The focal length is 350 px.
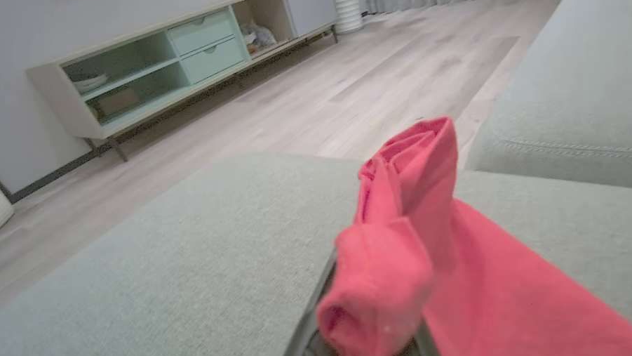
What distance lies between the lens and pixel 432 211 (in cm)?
11.8

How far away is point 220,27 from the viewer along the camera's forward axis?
6.981ft

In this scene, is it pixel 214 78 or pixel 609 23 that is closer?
pixel 609 23

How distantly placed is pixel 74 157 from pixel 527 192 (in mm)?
2227

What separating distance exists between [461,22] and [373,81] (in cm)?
109.5

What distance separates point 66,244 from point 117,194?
0.978ft

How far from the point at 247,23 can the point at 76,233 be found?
72.55 inches

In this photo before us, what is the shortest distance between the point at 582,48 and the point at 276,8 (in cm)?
230.6

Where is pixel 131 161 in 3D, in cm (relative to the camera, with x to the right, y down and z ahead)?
(-89.3, -7.4, 182.8)

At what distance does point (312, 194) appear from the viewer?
0.36 m

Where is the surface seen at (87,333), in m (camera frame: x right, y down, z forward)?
(-0.181, 0.123, 0.279)

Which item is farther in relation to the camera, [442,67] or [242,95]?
[242,95]

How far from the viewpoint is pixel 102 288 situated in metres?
0.33

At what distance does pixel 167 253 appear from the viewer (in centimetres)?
34.5

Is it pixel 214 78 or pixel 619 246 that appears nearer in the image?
pixel 619 246

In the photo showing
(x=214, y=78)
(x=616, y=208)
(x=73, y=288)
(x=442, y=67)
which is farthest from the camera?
(x=214, y=78)

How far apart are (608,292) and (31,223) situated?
1.93 metres

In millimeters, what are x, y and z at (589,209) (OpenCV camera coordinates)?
(203, 22, 233)

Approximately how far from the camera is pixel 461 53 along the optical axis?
185.6 cm

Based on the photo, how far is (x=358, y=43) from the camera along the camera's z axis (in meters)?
2.70

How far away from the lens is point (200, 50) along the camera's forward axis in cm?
205.6

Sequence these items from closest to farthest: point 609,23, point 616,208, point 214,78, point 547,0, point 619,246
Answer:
point 619,246 → point 616,208 → point 609,23 → point 214,78 → point 547,0

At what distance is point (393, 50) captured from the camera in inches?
90.61
